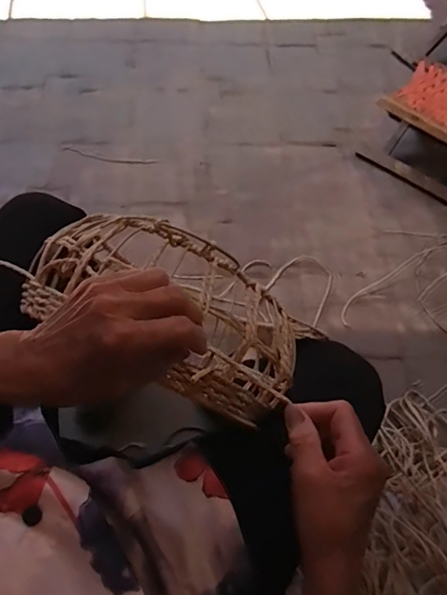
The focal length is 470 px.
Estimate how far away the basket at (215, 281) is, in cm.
42.1
